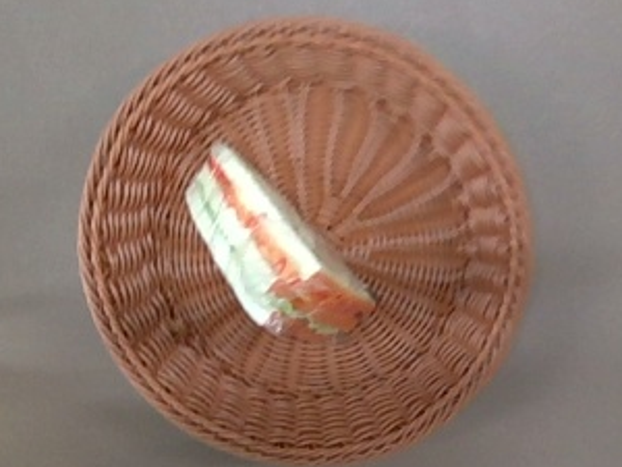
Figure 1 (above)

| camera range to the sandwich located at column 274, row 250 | 472 mm |
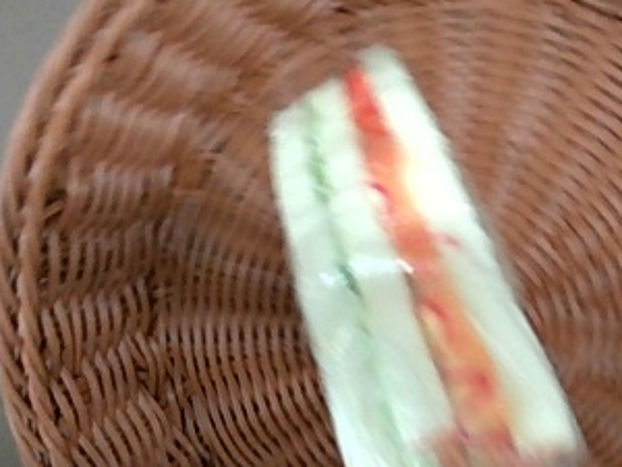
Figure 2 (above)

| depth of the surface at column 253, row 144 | 280 mm |
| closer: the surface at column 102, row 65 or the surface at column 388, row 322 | the surface at column 388, row 322 |
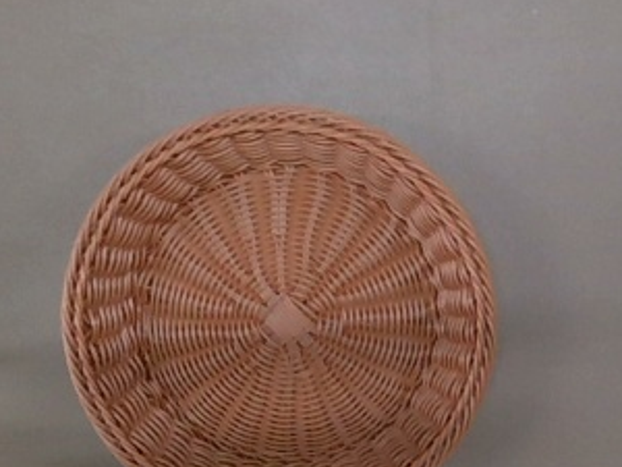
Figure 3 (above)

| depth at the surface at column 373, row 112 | 586 mm |
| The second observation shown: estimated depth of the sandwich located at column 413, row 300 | 192 mm |
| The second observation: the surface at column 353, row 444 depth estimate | 178 mm |
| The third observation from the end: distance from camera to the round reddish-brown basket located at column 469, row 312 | 547 mm |
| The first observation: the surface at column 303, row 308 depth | 464 mm |
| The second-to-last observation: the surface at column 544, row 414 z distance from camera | 167 mm |
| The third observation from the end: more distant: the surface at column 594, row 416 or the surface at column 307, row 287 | the surface at column 594, row 416 |
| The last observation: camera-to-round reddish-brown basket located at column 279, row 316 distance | 588 mm |
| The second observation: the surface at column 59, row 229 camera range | 257 mm |
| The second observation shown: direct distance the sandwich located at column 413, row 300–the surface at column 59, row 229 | 122 mm |
